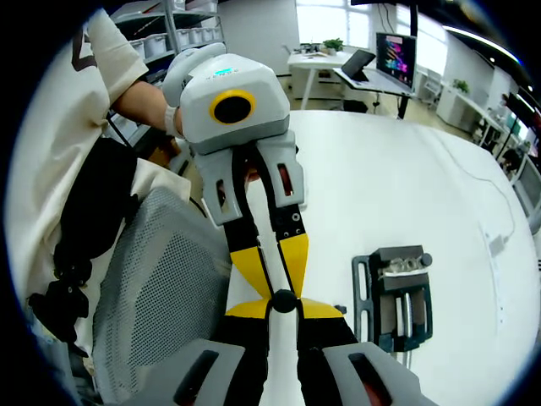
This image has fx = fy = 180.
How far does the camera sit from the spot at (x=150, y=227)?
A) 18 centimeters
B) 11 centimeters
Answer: A
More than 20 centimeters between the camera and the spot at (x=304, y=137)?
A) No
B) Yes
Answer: B
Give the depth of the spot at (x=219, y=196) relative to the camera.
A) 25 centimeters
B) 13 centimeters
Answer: B
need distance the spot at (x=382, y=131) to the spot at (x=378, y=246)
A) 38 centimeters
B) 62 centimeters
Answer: A
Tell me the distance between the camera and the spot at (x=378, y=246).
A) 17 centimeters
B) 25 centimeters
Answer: B
